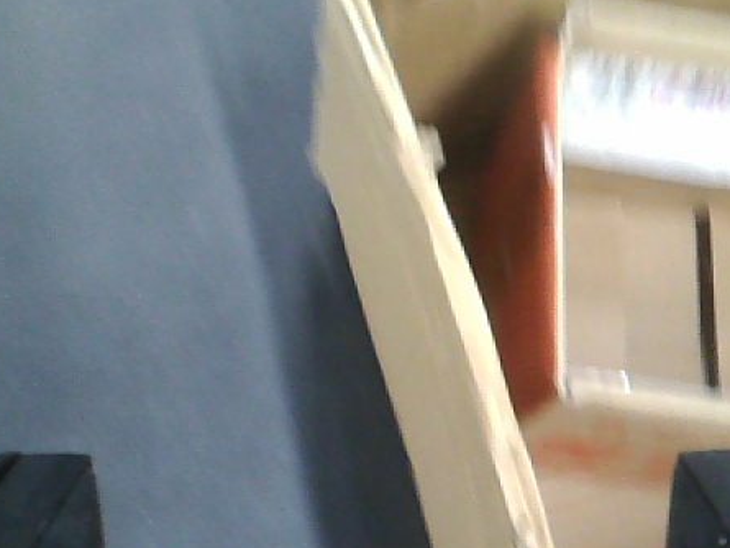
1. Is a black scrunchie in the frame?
Nope.
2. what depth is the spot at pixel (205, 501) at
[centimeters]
35.1 centimeters.
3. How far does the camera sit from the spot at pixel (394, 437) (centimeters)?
39.9 centimeters.
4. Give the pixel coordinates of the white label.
(670, 114)
